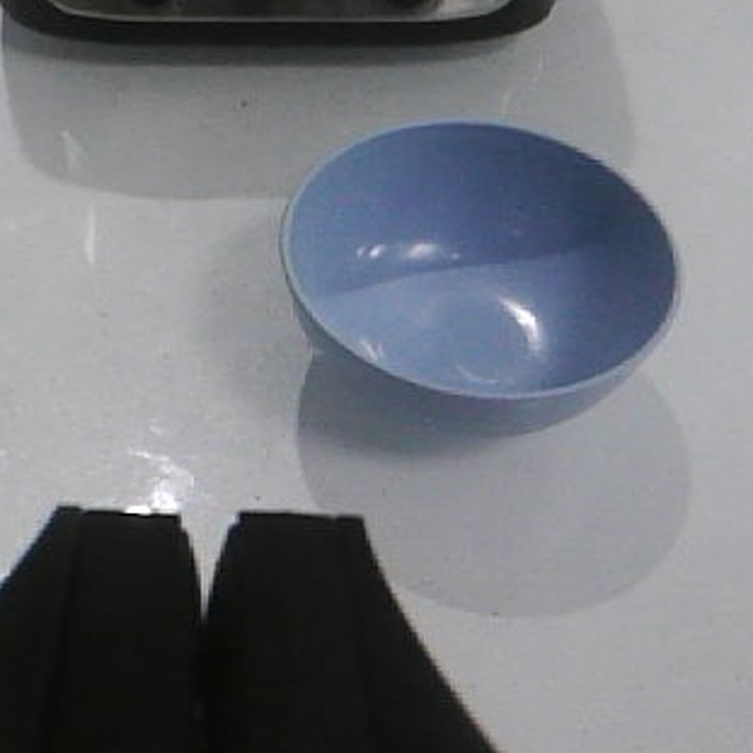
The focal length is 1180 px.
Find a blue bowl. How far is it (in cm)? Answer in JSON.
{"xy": [475, 260], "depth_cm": 46.9}
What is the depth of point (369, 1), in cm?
53.9
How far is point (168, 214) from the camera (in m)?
0.50
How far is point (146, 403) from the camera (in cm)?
43.6
